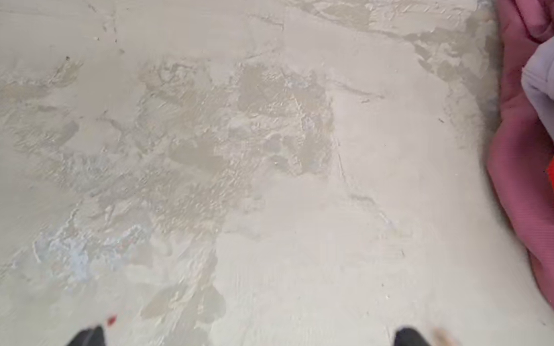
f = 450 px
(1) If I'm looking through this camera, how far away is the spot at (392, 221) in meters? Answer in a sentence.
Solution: From where the picture was taken, the spot at (392, 221) is about 0.327m away.
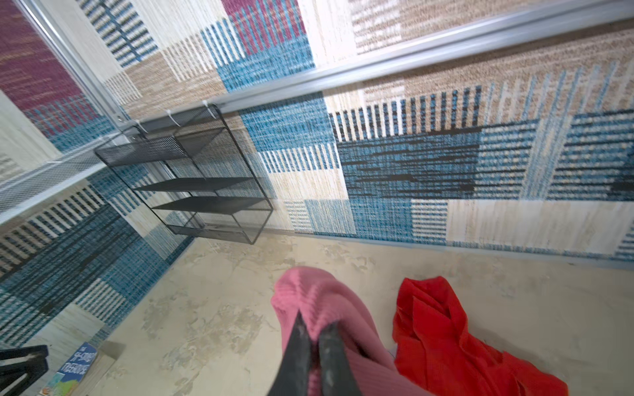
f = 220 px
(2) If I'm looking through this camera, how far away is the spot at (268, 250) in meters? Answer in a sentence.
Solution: From where the picture was taken, the spot at (268, 250) is about 0.655m away.
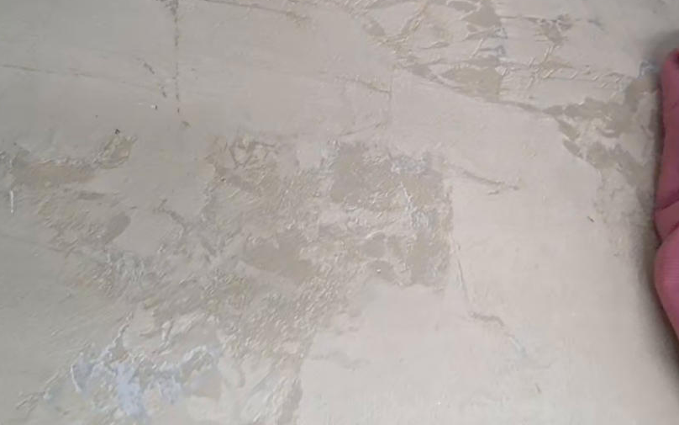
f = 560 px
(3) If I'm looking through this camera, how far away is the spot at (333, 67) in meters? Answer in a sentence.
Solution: From where the picture was taken, the spot at (333, 67) is about 0.362m away.
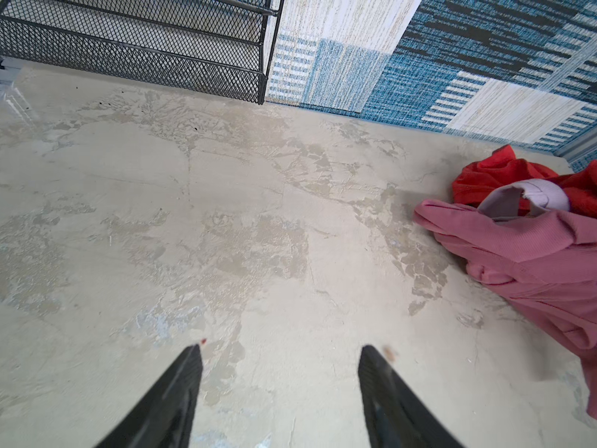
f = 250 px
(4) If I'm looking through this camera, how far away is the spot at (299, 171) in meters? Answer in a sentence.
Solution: From where the picture was taken, the spot at (299, 171) is about 0.403m away.
